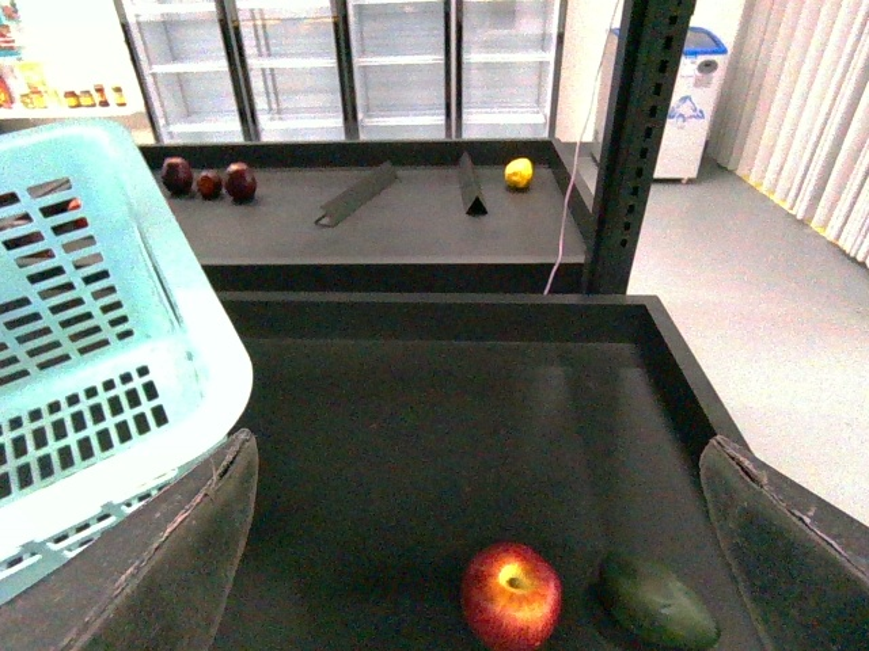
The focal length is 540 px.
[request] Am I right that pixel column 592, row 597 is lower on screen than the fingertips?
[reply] yes
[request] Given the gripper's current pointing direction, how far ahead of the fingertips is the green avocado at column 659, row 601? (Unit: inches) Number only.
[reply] 7.4
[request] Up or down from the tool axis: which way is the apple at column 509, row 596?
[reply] down
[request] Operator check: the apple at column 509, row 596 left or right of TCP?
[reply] right
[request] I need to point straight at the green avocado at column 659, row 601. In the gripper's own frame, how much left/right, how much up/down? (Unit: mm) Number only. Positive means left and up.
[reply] -172, -334
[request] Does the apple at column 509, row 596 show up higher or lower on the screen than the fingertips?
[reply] lower
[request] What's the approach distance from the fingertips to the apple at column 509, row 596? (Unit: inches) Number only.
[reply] 7.4
